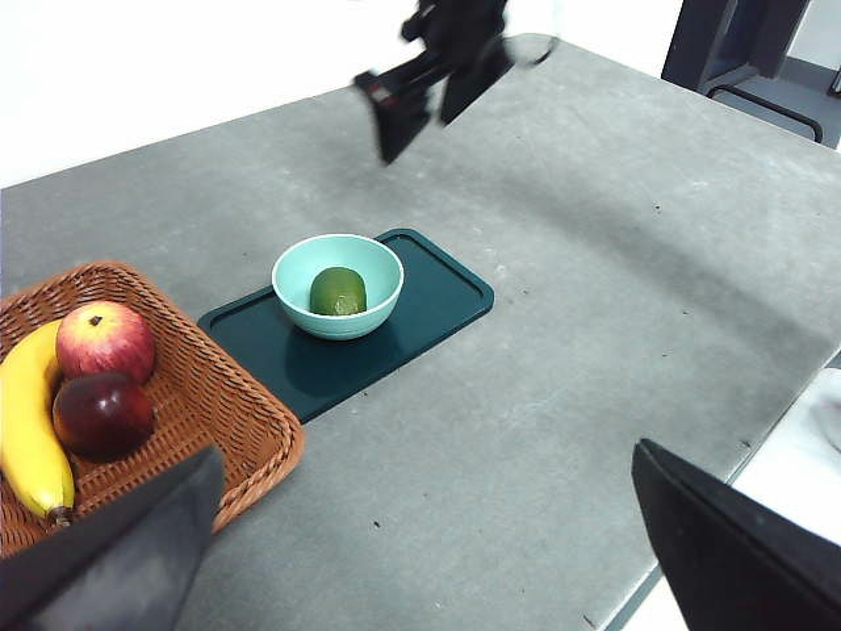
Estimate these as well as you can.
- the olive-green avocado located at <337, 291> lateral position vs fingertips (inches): left by 3.4
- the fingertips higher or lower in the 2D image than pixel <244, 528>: higher
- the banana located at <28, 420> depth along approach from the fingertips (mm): 272
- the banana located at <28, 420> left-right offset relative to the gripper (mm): left by 290
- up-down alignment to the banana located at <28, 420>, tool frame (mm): down by 149
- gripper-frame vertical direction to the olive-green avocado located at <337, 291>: down
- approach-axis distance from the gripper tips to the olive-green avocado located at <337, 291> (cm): 42.1
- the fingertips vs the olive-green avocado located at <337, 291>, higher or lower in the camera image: lower
